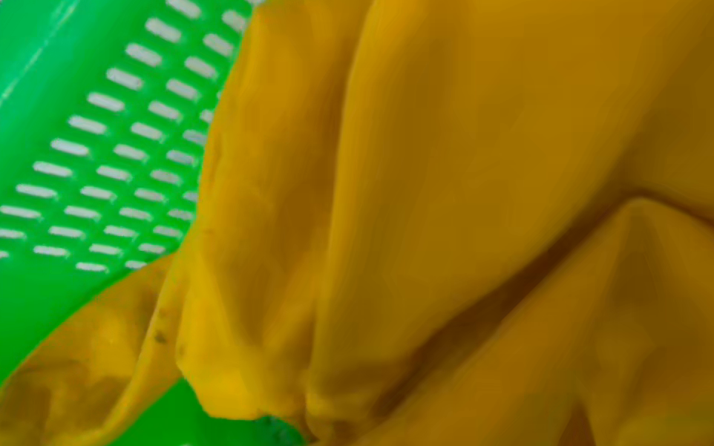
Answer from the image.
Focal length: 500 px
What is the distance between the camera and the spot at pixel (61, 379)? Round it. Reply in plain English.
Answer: From the lens, the spot at pixel (61, 379) is about 16 cm away.
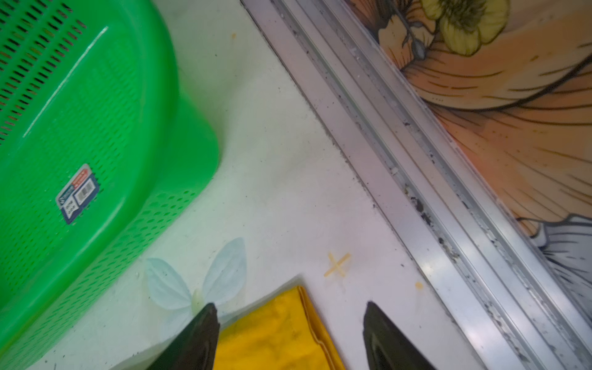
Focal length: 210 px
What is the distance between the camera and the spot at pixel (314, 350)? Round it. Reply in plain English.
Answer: From the lens, the spot at pixel (314, 350) is about 15 cm away.
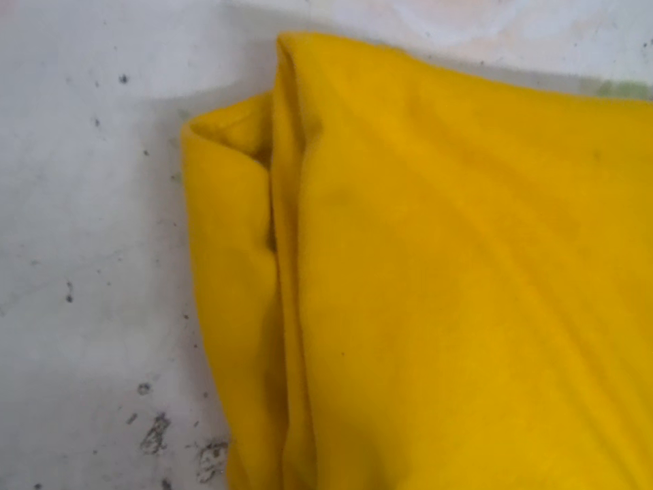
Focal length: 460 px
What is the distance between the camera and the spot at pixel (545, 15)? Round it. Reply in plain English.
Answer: From the lens, the spot at pixel (545, 15) is about 16 cm away.
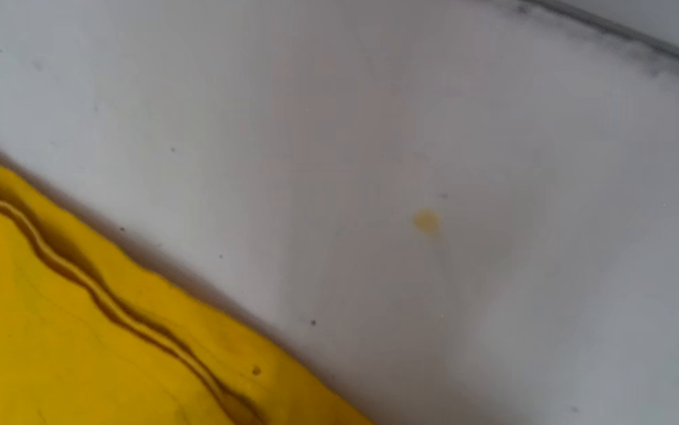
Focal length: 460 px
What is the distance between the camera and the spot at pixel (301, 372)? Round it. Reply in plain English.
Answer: From the lens, the spot at pixel (301, 372) is about 11 cm away.
